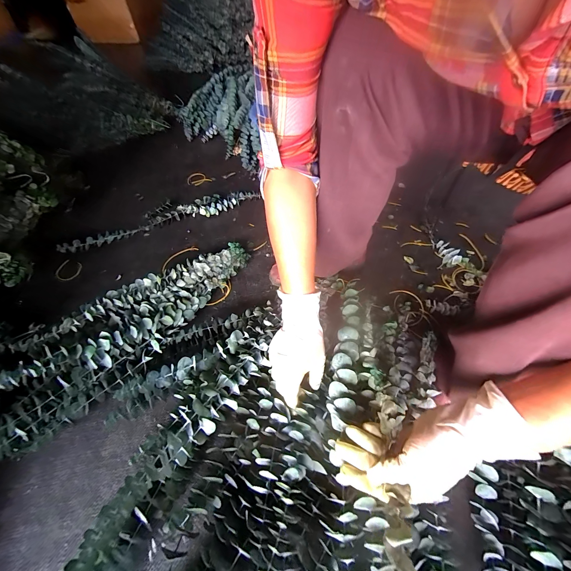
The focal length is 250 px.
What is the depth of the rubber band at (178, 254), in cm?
65.0
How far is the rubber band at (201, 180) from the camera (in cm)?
85.7
